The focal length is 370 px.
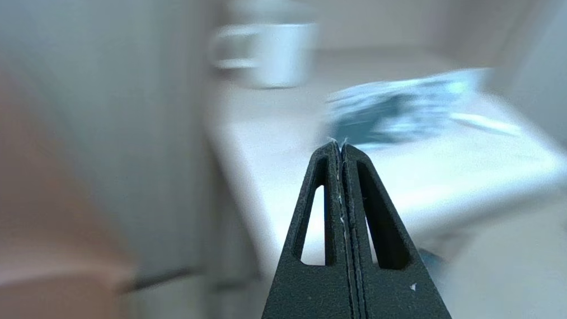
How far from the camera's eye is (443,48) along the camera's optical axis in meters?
0.681

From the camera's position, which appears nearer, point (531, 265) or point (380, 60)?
point (380, 60)

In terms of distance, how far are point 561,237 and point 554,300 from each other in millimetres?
304

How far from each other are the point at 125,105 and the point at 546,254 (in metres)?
1.473

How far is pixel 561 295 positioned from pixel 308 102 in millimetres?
1267

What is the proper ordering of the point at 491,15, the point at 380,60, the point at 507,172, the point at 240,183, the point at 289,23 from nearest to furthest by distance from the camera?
1. the point at 240,183
2. the point at 507,172
3. the point at 289,23
4. the point at 380,60
5. the point at 491,15

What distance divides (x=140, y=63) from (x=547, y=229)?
60.68 inches

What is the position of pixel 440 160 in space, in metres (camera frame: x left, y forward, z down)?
(-0.197, 0.447, 0.001)

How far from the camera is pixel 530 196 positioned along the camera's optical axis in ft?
1.455

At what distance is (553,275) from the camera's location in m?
1.225

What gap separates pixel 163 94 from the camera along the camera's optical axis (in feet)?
2.075

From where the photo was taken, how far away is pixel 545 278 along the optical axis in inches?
47.82

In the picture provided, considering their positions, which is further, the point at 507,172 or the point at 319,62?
the point at 319,62

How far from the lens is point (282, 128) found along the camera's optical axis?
0.447 metres

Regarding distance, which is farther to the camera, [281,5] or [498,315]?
[498,315]

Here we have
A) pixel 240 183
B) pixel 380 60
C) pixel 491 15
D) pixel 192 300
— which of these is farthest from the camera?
pixel 192 300

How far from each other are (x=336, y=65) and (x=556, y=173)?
346mm

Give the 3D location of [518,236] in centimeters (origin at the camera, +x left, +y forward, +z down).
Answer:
(-89.8, 132.6, 29.4)

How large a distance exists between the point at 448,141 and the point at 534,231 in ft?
3.934

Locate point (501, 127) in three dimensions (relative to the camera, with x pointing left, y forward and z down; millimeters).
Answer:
(-319, 515, -46)

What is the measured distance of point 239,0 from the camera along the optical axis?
1.764ft

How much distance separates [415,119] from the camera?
45.1 centimetres

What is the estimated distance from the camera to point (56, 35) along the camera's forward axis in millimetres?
518
